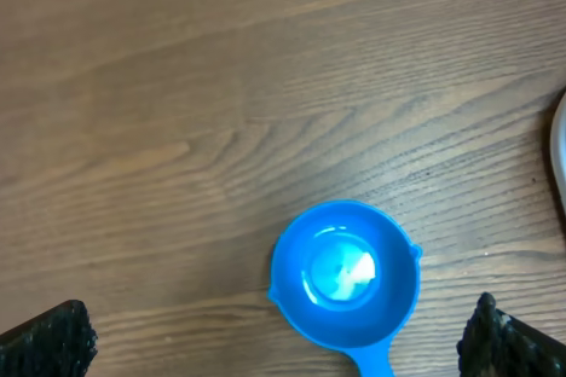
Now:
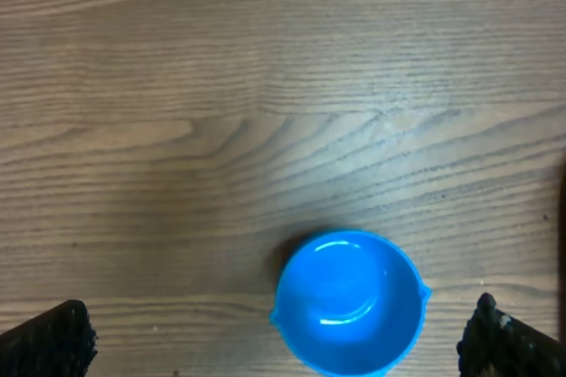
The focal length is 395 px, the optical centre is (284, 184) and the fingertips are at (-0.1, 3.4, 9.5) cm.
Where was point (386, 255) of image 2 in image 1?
[373, 222]
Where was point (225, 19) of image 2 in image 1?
[211, 56]
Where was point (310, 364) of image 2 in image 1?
[312, 337]
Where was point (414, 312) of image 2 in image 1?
[409, 275]
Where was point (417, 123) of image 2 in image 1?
[390, 113]
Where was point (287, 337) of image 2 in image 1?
[285, 314]
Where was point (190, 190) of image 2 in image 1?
[192, 200]
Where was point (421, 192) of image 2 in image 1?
[406, 173]
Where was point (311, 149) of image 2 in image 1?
[297, 149]
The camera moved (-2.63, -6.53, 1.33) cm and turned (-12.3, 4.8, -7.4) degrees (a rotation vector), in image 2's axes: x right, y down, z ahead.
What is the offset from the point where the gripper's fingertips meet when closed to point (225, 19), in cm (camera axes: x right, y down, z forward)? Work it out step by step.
Same point in image 1: (211, 56)
Lens distortion: small
Corrected for the turn = (211, 56) rotated by (12.3, -4.8, 7.4) degrees = (192, -62)
Disparity in y = -62 - 19 = -81 px
Pixels from centre = -62 - 184 = -246 px
Depth = (focal length * move down - pixels from centre * move ahead) / disparity = (395 * (-6.53) - (-246) * 1.33) / (-81) = (-2579.35 - (-327.18)) / (-81) = -2252.17 / (-81) = 27.8 cm
Right of the camera = (x - centre x) * depth / focal length = (225 - 284) * 27.8 / 395 = -4.2 cm
Down from the camera = (y - centre y) * depth / focal length = (19 - 184) * 27.8 / 395 = -11.6 cm
Offset = (right, down, depth) - fingertips = (-4.2, -11.6, 27.8) - (-0.1, 3.4, 9.5) = (-4.1, -15.0, 18.3) cm
Between the fingers? no
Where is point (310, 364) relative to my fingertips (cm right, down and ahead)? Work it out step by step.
Same point in image 1: (312, 337)
Lens distortion: small
Corrected for the turn = (312, 337) rotated by (12.3, -4.8, 7.4) degrees = (265, 246)
Disparity in y = 246 - 364 = -118 px
Pixels from centre = 246 - 184 = 62 px
Depth = (focal length * move down - pixels from centre * move ahead) / disparity = (395 * (-6.53) - 62 * 1.33) / (-118) = (-2579.35 - 82.46) / (-118) = -2661.81 / (-118) = 22.6 cm
Right of the camera = (x - centre x) * depth / focal length = (310 - 284) * 22.6 / 395 = 1.5 cm
Down from the camera = (y - centre y) * depth / focal length = (364 - 184) * 22.6 / 395 = 10.3 cm
Offset = (right, down, depth) - fingertips = (1.5, 10.3, 22.6) - (-0.1, 3.4, 9.5) = (1.6, 6.9, 13.1) cm
Between the fingers? no
